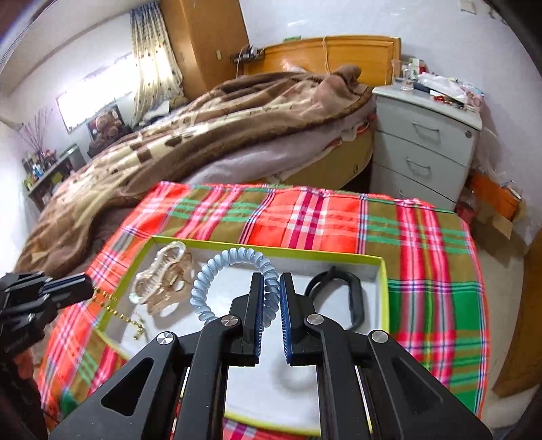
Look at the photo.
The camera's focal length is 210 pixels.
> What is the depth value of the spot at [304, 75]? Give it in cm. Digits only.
84
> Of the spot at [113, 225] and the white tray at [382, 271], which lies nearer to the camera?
white tray at [382, 271]
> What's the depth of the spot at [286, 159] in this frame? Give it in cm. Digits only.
53
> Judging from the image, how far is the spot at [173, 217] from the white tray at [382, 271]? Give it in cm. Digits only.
31
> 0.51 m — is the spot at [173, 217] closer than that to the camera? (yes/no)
Yes.
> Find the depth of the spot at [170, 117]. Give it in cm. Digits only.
135
